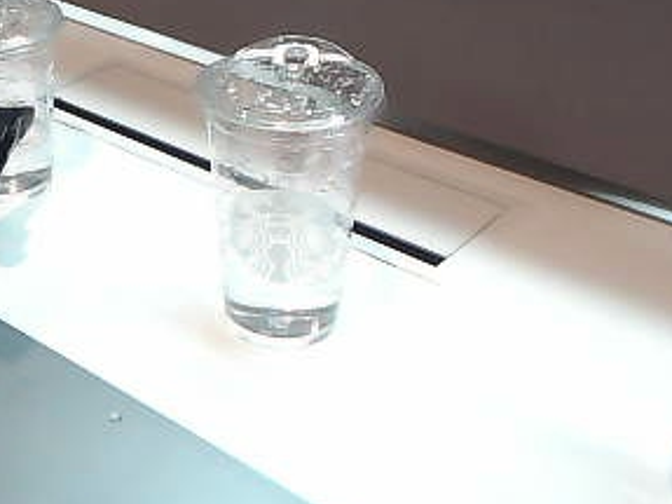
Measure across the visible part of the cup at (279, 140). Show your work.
Actual span ≈ 16.2 cm
Edge pixels: (239, 327), (302, 36)
Apparent span = √((302 - 239)² + (327 - 36)²) = 298 px
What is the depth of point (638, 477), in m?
0.50
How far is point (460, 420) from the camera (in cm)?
53.1
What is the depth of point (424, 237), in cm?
67.6
